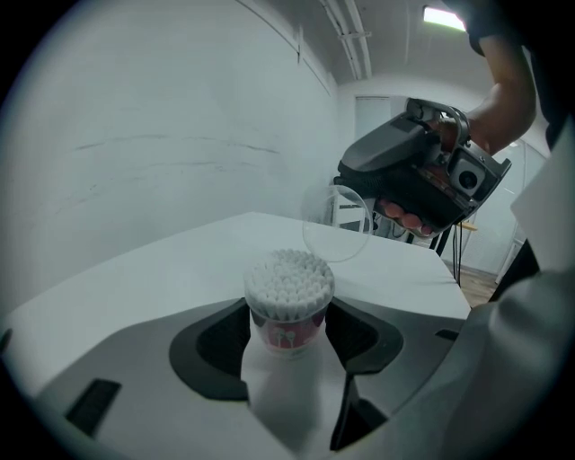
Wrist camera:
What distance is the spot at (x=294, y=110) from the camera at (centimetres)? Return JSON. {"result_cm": 85.2}
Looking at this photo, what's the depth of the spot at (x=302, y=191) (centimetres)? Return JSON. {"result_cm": 123.6}
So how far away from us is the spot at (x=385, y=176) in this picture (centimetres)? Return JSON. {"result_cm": 8.6}
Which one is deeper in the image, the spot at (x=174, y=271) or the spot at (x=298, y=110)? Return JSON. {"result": "spot at (x=298, y=110)"}
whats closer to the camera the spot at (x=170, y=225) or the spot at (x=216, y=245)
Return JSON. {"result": "spot at (x=216, y=245)"}
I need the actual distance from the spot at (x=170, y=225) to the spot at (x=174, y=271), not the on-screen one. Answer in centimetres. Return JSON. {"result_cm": 37.0}
